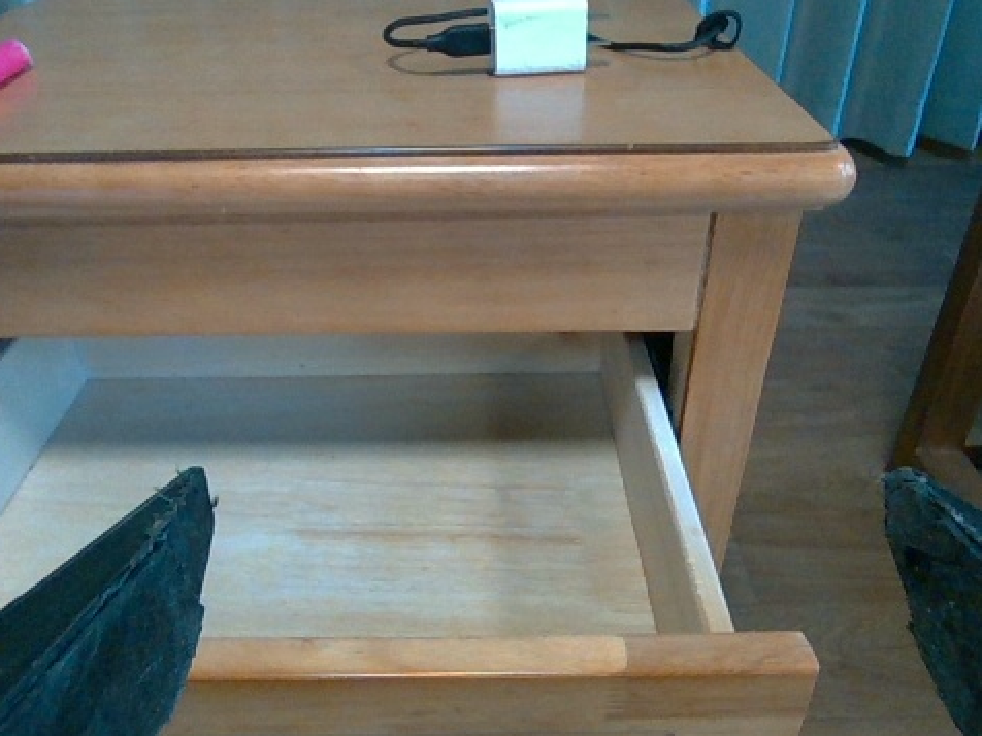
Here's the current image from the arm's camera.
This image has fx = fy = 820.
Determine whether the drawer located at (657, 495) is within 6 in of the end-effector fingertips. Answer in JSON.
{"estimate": false}

